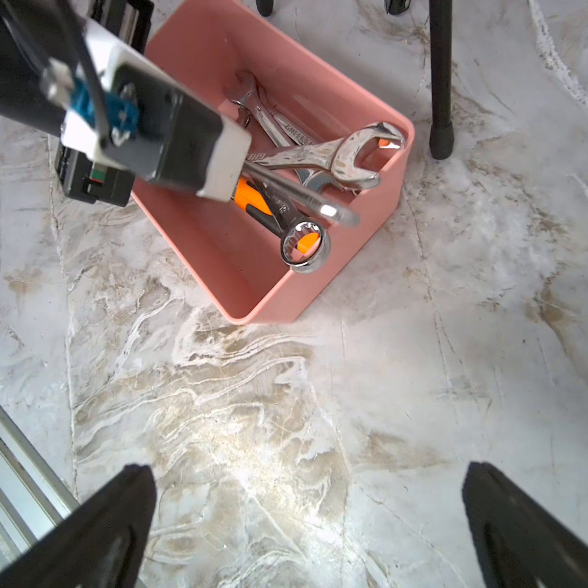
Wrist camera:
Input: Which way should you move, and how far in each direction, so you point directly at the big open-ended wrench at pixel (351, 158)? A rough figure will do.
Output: 1 inch to the right / 3 inches up.
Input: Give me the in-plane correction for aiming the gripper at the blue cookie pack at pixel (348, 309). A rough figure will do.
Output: No blue cookie pack visible.
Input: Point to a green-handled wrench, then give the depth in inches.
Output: Not found.
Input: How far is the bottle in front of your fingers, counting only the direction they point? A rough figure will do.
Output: Not found.
